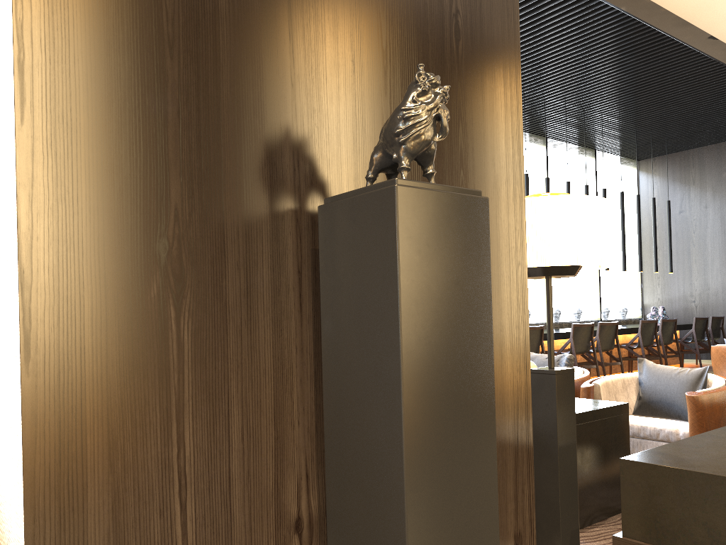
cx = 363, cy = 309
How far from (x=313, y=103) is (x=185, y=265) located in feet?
1.49

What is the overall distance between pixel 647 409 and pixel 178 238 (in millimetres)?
3296

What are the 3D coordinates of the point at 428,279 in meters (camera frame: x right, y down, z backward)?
(0.12, -0.05, -1.11)

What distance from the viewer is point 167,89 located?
1123mm

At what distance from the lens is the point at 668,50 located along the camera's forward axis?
7211 mm

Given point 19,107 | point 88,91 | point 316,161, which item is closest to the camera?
point 19,107

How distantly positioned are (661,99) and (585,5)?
3.54 metres

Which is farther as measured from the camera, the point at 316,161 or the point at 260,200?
the point at 316,161

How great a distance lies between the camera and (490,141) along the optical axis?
167 cm

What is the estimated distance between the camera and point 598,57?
7.36 metres

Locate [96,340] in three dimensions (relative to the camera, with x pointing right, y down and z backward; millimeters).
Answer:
(-440, 52, -1037)

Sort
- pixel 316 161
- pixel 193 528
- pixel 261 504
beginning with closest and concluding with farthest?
1. pixel 193 528
2. pixel 261 504
3. pixel 316 161

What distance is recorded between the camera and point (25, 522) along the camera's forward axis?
0.97 metres

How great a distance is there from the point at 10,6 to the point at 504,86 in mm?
1173

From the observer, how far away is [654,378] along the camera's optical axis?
12.0 feet

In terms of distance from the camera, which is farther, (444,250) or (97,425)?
(444,250)

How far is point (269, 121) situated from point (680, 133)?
11260mm

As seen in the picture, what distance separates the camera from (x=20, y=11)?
3.22ft

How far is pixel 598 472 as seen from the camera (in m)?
2.90

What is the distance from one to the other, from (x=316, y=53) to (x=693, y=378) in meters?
3.05

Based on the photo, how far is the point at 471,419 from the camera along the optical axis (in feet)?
3.82

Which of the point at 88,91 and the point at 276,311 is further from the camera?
the point at 276,311

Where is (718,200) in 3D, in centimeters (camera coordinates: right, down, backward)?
(645, -198, -1138)
